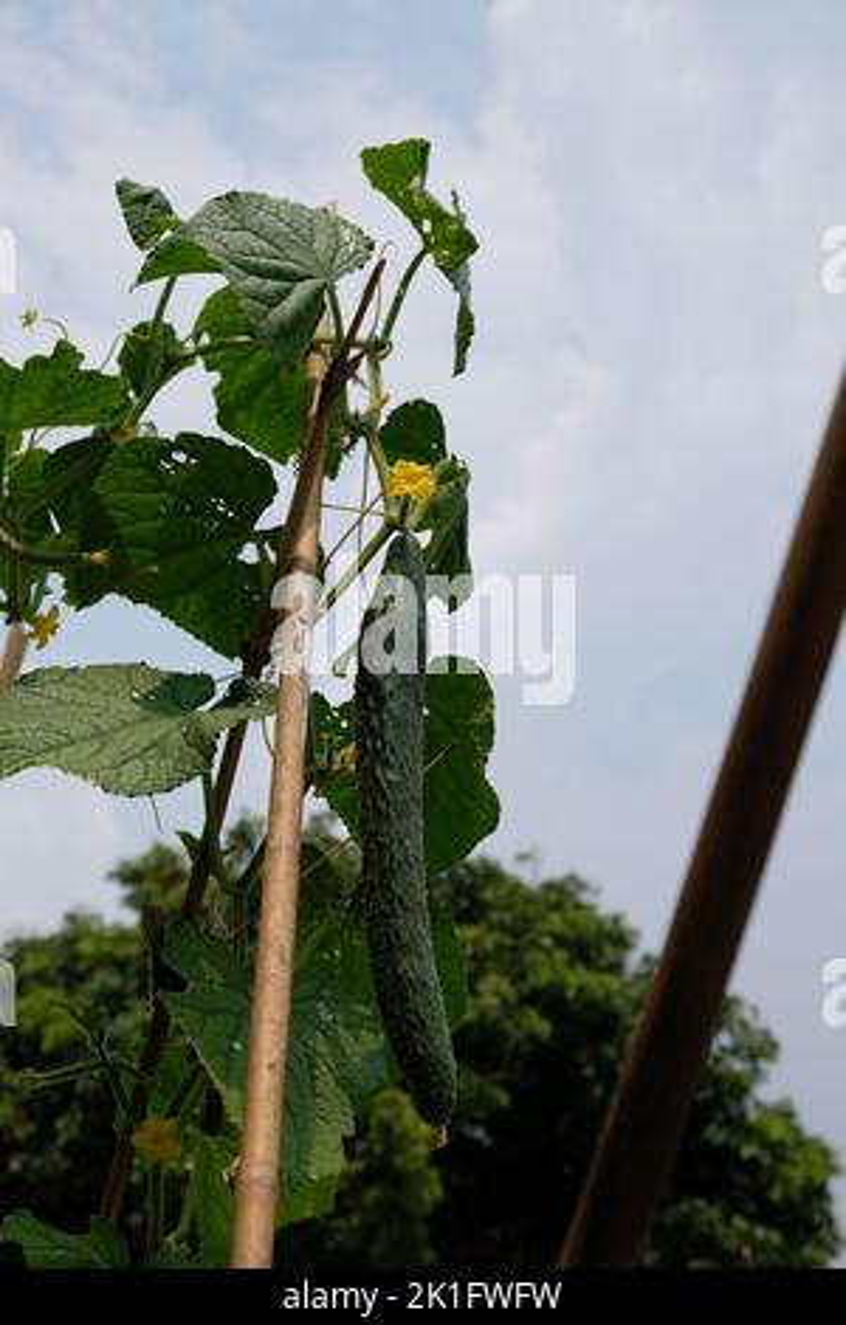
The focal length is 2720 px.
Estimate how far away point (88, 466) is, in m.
1.771
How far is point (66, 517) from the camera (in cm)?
180.2
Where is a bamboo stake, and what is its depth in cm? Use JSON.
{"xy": [289, 830], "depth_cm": 132.7}
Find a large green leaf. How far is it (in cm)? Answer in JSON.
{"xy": [314, 1038], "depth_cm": 149.0}
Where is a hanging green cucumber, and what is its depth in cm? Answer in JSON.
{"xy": [401, 827], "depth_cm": 143.8}
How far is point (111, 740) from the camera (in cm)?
150.5
